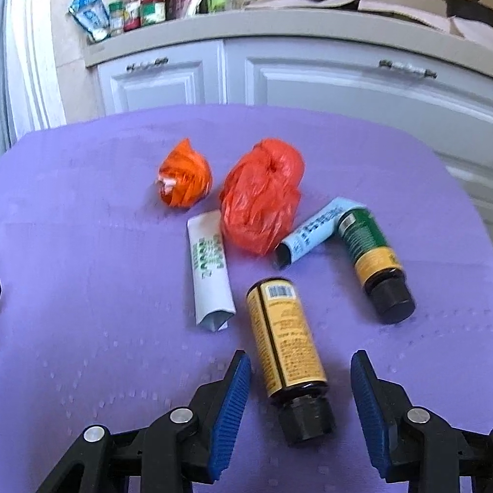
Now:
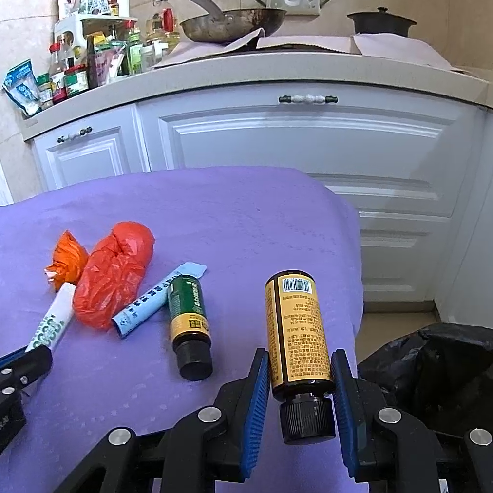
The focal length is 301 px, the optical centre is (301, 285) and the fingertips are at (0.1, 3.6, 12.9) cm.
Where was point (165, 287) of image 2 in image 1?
[334, 218]
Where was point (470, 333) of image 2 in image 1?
out of view
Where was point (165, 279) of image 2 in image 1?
[325, 210]
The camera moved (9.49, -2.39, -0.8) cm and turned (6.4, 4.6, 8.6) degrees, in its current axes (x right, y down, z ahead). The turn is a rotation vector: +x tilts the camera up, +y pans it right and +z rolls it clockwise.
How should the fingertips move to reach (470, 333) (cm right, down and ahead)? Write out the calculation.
Match in image 1: out of view, so can't triangulate
Estimated depth ≈ 26.9 cm
Right of the camera ≈ 17.2 cm
Down from the camera ≈ 4.9 cm
From the fingertips = (right, down, depth) - fingertips = (17.2, 4.9, 26.9) - (0.1, 3.6, 12.9) = (17.1, 1.3, 14.0) cm
Between the fingers? no
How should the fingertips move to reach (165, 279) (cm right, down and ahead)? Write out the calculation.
Match in image 1: (325, 210)
Lens distortion: too large to triangulate
Estimated depth ≈ 20.5 cm
Right of the camera ≈ -10.0 cm
Down from the camera ≈ -0.4 cm
From the fingertips = (right, down, depth) - fingertips = (-10.0, -0.4, 20.5) - (0.1, 3.6, 12.9) = (-10.1, -4.0, 7.6) cm
Between the fingers? no
